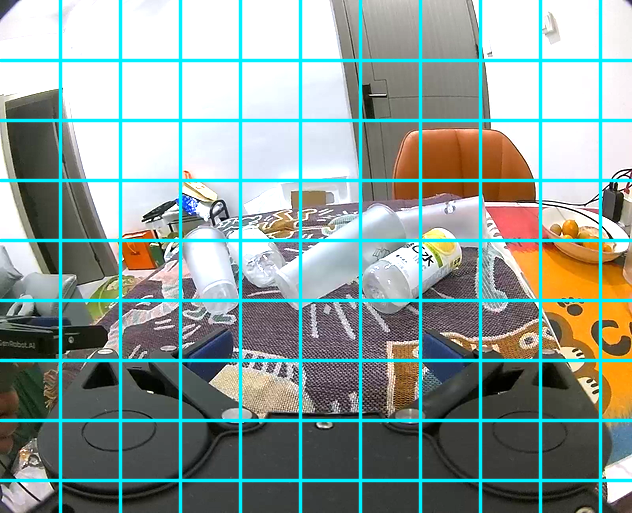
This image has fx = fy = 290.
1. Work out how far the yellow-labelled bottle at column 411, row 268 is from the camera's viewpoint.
12.3 inches
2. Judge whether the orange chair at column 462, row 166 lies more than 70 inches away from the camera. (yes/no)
no
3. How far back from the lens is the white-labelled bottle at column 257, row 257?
15.9 inches
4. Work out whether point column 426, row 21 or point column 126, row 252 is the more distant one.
point column 126, row 252
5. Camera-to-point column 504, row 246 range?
15.8 inches
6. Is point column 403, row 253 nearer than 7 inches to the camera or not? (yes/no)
no
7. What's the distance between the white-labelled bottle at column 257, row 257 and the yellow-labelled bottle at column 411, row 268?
8.2 inches
